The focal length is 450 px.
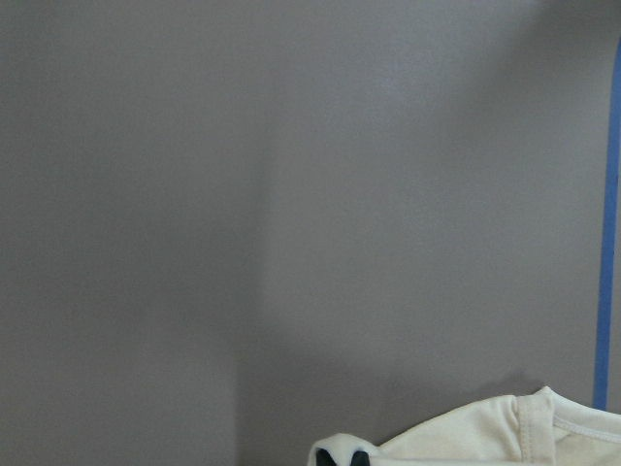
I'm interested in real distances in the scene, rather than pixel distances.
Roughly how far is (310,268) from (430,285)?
0.065 metres

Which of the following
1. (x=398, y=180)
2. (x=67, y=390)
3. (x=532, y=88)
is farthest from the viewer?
(x=532, y=88)

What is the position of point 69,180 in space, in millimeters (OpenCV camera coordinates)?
(-104, -24, 194)

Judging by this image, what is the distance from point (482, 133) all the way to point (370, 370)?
0.485 ft

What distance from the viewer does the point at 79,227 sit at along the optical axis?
192mm

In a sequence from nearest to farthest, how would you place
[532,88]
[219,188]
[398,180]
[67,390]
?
[67,390]
[219,188]
[398,180]
[532,88]

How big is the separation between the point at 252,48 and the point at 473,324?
18.3 centimetres

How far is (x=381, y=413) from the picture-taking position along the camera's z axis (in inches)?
8.52

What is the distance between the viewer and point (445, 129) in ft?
0.828

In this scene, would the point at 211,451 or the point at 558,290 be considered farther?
the point at 558,290

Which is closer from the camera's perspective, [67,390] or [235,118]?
[67,390]

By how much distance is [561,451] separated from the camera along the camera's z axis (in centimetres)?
23.9

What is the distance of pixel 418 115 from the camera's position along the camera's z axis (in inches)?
9.80

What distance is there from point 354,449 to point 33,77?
0.213m

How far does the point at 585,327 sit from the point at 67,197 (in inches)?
10.97

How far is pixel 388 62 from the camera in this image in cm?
24.9

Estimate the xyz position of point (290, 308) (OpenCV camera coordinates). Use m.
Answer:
(-0.010, 0.034, 0.212)

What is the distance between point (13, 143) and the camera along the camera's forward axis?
0.190 metres

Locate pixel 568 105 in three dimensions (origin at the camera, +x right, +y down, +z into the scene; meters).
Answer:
(0.160, -0.081, 0.281)

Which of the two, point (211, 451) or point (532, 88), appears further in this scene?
point (532, 88)

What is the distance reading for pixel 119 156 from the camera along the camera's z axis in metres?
0.201

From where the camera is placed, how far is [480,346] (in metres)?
0.237

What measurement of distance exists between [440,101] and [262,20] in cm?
10.6
